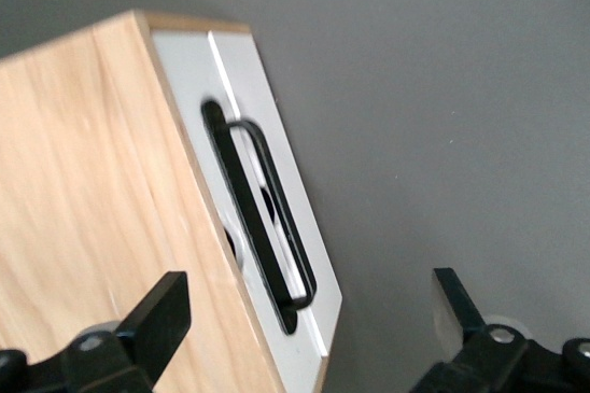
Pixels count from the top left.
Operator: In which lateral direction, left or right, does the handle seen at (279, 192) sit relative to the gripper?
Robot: Left
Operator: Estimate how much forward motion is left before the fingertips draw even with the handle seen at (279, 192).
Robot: About 6.4 inches
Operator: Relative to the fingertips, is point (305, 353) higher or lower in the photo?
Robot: Lower
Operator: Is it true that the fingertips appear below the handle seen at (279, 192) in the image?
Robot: Yes
